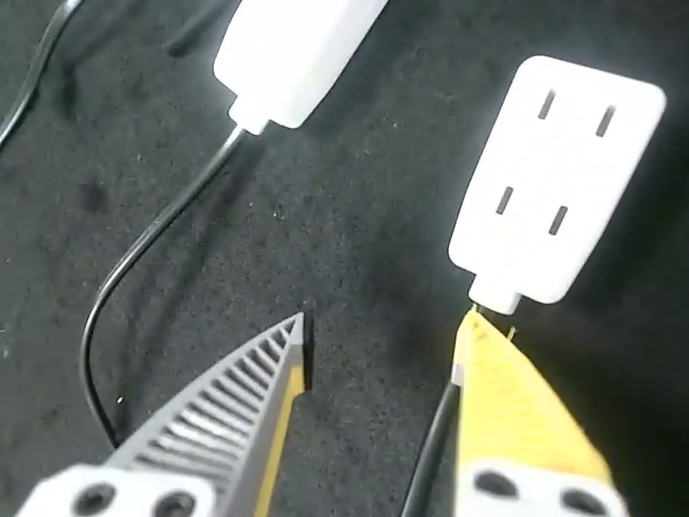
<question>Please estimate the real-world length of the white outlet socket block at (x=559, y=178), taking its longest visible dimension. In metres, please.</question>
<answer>~0.057 m</answer>
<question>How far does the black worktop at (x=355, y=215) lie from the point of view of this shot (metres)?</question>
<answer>~0.144 m</answer>
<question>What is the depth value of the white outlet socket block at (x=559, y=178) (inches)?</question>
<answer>~4.1 in</answer>
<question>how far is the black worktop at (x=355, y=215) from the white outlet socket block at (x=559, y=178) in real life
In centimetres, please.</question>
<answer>~5.7 cm</answer>
